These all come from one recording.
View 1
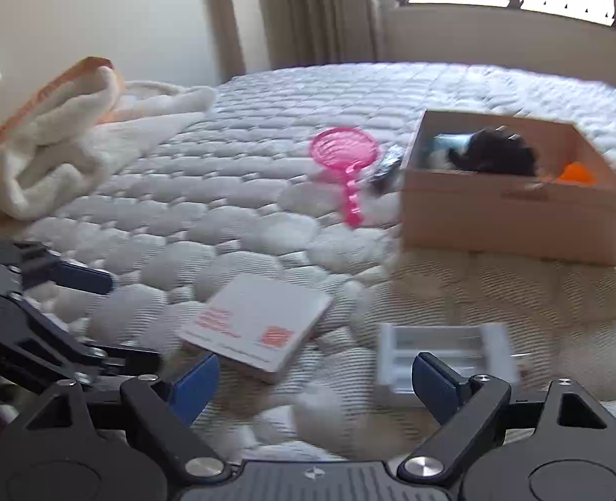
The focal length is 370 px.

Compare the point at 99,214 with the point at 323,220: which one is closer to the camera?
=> That's the point at 323,220.
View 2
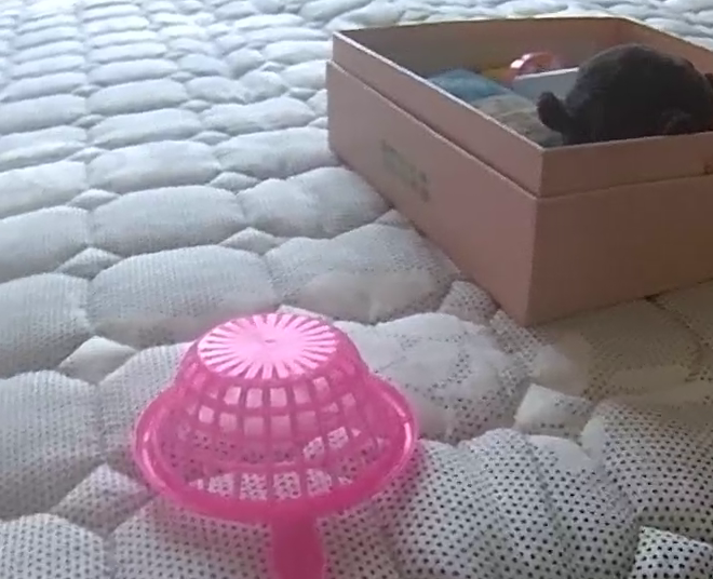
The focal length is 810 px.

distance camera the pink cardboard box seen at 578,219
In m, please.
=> Its depth is about 0.271 m.
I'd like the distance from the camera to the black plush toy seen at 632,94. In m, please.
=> That's 0.290 m.
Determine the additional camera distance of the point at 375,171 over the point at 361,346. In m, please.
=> The point at 375,171 is 0.108 m farther back.
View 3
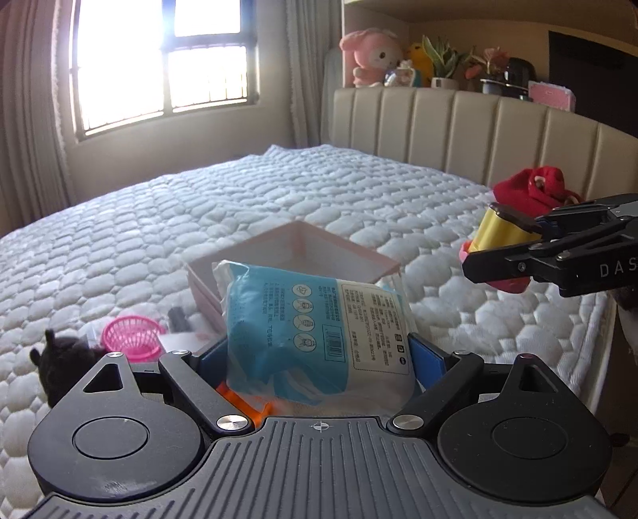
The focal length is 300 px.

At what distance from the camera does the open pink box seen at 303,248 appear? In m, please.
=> Around 0.482 m.
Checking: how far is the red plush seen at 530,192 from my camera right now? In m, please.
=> It's about 0.644 m away.
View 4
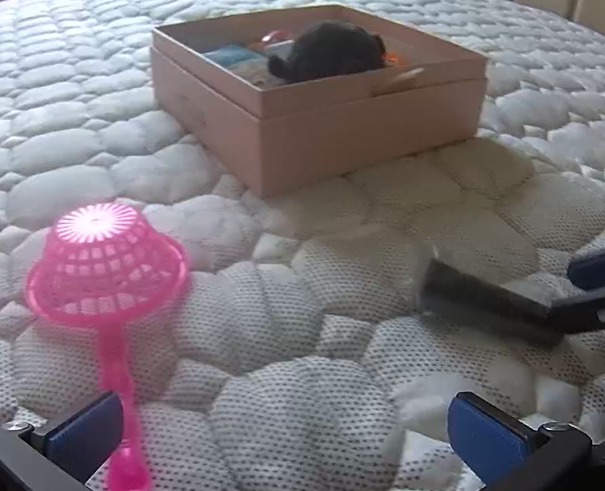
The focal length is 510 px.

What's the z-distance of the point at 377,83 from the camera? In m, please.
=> 0.299 m.
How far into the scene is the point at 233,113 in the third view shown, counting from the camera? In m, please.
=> Estimated at 1.913 m.
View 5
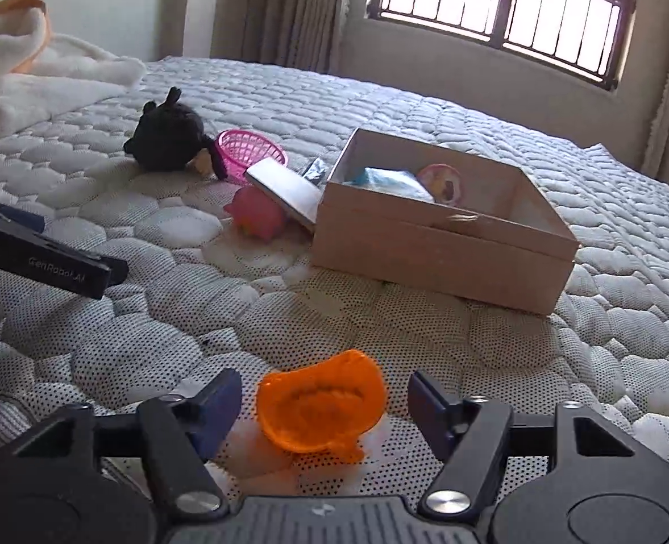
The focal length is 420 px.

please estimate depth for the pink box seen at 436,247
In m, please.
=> The camera is 0.295 m from the pink box seen at 436,247.
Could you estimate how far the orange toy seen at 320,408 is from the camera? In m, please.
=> It's 0.187 m away.
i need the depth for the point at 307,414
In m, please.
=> Estimated at 0.184 m.
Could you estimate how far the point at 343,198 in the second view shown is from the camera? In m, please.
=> That's 0.383 m.
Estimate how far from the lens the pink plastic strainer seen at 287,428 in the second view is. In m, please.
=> 0.211 m from the camera.
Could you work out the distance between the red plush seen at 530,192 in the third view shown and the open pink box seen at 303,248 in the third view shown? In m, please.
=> Approximately 0.641 m.
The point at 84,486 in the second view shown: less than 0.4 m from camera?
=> yes
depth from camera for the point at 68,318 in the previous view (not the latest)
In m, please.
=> It's roughly 0.204 m from the lens.
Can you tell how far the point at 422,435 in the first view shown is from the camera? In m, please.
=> The point at 422,435 in the first view shown sits about 0.163 m away.
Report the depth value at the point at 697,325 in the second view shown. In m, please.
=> Maybe 0.287 m.
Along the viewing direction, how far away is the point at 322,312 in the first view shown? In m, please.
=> Roughly 0.244 m from the viewpoint.
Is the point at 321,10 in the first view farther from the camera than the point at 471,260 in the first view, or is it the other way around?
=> I think the point at 321,10 in the first view.
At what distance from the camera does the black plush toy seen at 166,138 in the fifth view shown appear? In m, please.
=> I'd estimate 0.400 m.
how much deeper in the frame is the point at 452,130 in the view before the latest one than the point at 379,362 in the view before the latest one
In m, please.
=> The point at 452,130 in the view before the latest one sits 0.161 m further back.
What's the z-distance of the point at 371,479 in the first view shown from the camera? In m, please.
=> It's 0.052 m away.
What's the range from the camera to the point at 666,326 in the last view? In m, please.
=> Approximately 0.318 m.
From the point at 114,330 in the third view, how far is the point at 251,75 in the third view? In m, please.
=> I'd say 2.218 m.
